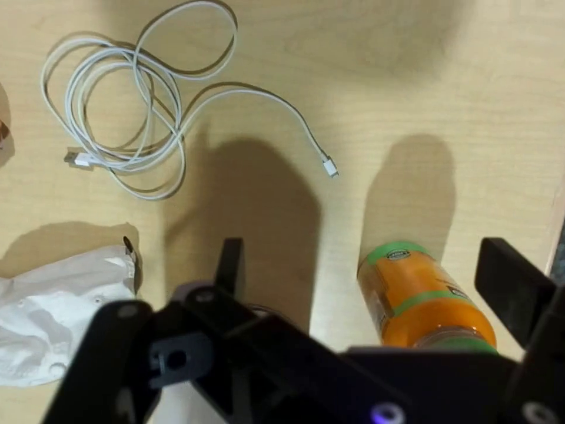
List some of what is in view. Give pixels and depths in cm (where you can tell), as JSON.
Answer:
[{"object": "worktop", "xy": [492, 147], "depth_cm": 44.7}, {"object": "coiled white cable", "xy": [78, 118]}, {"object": "white cap", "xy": [4, 330], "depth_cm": 41.5}, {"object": "orange bottle", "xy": [405, 288], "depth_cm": 37.6}]

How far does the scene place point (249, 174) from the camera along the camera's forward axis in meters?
0.452

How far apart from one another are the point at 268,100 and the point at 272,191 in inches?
3.64

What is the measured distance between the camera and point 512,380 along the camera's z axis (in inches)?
3.14

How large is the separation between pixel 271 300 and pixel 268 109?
0.699 feet

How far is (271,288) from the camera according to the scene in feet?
1.608

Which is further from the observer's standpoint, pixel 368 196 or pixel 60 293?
pixel 368 196

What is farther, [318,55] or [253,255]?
[253,255]

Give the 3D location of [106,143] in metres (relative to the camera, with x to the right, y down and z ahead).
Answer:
(-0.179, -0.069, 0.441)

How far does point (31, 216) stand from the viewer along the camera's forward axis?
1.515 feet

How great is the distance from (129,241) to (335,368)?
0.417 meters

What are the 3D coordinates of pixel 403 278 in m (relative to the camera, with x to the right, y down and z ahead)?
(0.110, 0.061, 0.394)

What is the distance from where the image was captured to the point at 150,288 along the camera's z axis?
487 millimetres

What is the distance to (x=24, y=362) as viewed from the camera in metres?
0.407

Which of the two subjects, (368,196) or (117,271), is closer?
(117,271)

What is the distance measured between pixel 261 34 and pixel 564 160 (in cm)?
33.7

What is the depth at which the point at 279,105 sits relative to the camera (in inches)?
17.00

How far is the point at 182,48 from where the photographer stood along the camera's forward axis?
16.36 inches
